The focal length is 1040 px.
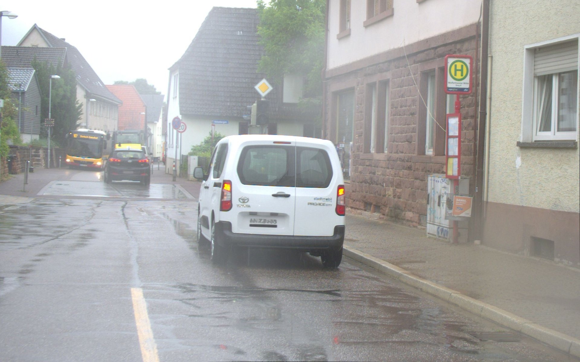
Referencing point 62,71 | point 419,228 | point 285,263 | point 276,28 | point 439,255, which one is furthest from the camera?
point 62,71

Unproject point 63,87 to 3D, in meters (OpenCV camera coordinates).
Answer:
(-17.15, -6.78, 78.94)

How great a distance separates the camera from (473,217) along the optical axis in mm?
16636

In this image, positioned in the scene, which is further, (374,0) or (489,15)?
(374,0)

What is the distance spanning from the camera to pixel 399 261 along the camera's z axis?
14.9 m

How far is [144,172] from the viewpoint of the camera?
40993 mm

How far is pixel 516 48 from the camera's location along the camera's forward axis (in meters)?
15.8

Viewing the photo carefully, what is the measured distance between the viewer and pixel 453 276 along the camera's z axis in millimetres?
13090

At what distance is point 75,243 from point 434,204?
701cm

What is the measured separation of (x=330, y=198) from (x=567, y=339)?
215 inches

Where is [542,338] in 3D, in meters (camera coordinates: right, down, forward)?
(2.21, 1.40, 8.99)

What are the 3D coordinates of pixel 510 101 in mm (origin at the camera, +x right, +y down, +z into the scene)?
(3437, -1164, 16017)

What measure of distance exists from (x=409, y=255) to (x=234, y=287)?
3411 millimetres

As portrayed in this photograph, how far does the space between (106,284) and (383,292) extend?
318 cm

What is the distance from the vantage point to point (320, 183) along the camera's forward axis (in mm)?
13701

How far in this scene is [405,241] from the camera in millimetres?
17891

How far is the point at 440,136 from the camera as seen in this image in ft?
66.5

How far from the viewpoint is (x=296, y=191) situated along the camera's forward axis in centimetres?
1355

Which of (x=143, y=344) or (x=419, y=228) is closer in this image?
(x=143, y=344)

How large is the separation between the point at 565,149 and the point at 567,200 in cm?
68

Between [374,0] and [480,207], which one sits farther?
[374,0]

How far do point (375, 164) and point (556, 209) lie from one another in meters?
10.00

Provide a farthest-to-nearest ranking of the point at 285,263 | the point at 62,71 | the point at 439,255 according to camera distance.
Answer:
the point at 62,71, the point at 439,255, the point at 285,263
